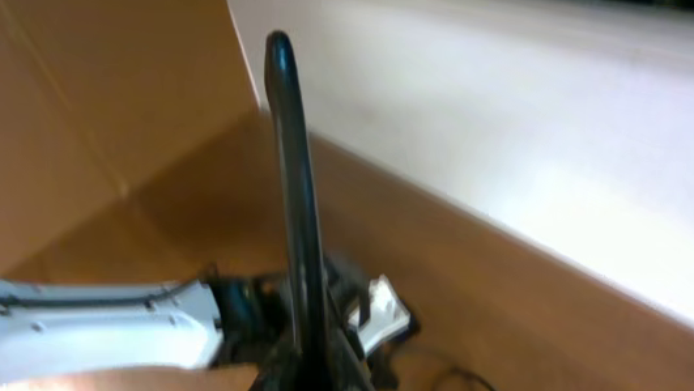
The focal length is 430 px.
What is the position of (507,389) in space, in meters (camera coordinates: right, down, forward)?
(0.222, 0.269, 0.601)

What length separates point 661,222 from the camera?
574 millimetres

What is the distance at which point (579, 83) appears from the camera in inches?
21.26

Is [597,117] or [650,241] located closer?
[597,117]

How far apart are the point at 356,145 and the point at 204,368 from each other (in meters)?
0.68

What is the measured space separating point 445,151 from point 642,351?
41.4cm

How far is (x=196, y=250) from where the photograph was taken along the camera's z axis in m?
0.83

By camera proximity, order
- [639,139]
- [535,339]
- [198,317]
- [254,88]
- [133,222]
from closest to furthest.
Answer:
[198,317] → [639,139] → [535,339] → [133,222] → [254,88]

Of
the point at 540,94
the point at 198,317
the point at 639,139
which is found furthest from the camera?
the point at 540,94

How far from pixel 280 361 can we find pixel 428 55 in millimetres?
664

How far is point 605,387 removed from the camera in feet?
1.94

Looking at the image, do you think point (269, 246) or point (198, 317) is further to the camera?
point (269, 246)

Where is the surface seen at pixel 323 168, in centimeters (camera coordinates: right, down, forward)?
(-5.5, -6.2, 96.2)

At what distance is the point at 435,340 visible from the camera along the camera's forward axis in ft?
2.16

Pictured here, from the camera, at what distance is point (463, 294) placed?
2.328 ft

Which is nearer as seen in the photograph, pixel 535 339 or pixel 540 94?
pixel 540 94

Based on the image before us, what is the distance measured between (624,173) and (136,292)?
58.9 centimetres

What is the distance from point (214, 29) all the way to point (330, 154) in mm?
392

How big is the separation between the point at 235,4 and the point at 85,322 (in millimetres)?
854

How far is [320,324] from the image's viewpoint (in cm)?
8.2

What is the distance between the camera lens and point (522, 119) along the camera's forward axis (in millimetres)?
629

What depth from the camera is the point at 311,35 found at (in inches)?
33.23

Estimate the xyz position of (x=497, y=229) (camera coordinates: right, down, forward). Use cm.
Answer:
(27.3, 6.2, 79.6)
